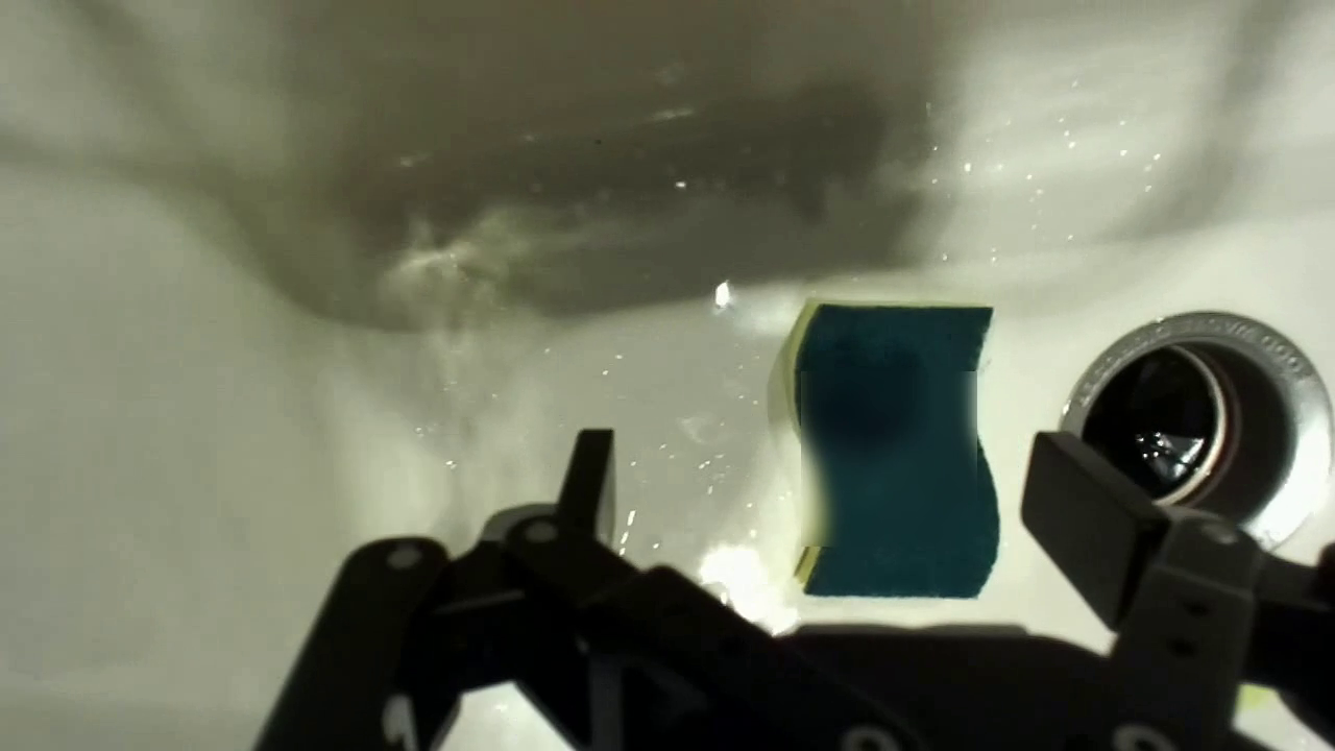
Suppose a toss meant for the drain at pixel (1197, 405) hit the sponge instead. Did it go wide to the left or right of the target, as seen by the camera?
left
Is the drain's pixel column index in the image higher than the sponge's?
yes
